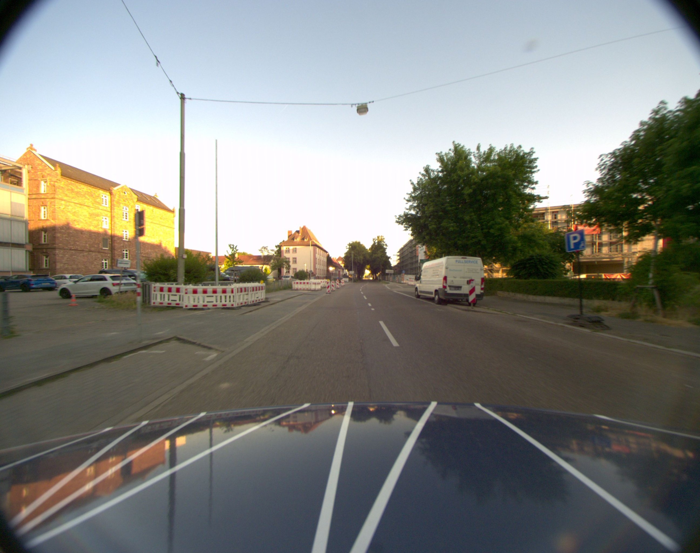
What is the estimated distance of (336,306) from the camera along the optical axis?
14.0 m

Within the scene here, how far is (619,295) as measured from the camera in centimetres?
987

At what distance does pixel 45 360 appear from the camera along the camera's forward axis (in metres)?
4.85

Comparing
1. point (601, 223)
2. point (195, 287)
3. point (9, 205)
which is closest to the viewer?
point (601, 223)

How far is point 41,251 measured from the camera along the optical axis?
38006mm

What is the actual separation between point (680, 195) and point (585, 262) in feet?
174

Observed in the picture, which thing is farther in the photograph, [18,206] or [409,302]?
[18,206]

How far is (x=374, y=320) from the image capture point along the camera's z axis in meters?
9.41

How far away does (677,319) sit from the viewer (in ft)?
24.3

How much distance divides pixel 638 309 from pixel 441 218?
36.3ft

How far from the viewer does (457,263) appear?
1207cm

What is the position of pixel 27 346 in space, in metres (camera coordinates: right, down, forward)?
(-7.66, 1.59, 5.81)

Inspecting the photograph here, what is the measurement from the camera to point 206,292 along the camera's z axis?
11.1 meters

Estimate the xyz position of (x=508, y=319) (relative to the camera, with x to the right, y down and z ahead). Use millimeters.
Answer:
(6076, 1532, 9483)

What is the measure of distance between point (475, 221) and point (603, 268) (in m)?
46.4

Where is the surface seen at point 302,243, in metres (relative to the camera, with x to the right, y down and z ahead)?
(-15.32, -11.30, 77.17)

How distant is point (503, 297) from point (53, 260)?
2377 inches

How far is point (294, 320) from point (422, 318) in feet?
16.3

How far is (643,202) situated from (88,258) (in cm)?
6374

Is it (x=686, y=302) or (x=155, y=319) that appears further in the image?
(x=155, y=319)

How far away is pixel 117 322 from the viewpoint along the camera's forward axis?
28.6ft

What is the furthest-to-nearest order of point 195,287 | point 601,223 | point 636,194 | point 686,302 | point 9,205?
point 9,205, point 195,287, point 601,223, point 636,194, point 686,302

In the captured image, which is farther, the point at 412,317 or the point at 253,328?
the point at 412,317
